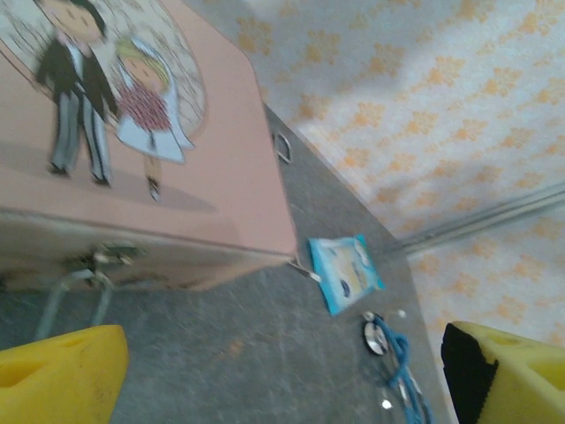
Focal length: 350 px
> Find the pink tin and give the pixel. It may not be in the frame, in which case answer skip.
(177, 177)
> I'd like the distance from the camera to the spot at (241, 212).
Estimated at 193 millimetres.
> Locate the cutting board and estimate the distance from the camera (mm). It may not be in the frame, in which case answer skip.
skip
